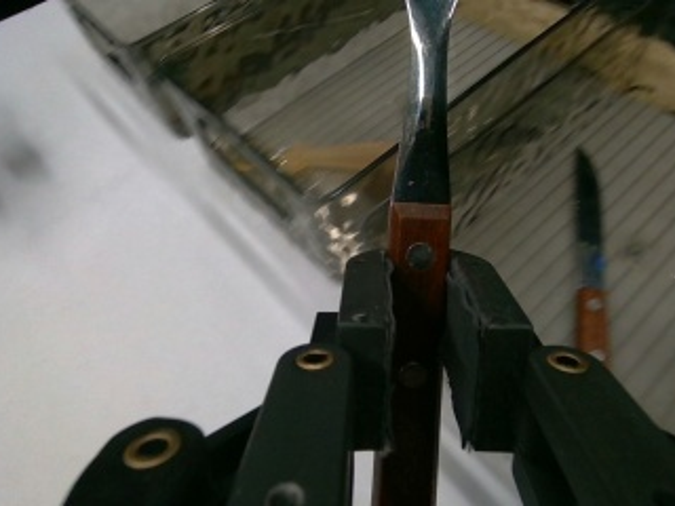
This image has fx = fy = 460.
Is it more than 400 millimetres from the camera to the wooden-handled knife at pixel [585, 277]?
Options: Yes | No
No
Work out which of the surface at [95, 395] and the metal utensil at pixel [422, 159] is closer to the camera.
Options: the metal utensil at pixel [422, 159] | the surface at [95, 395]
the metal utensil at pixel [422, 159]
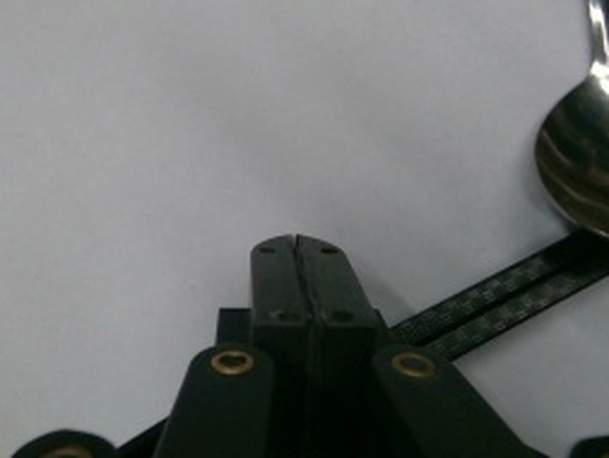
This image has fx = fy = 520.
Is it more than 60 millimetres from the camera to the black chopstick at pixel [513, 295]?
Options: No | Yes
Yes
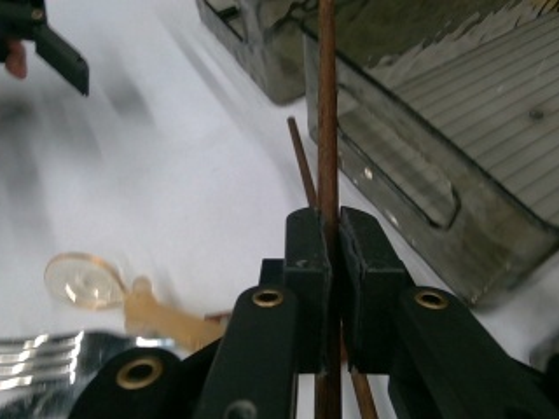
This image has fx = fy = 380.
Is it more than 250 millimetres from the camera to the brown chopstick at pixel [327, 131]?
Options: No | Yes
No
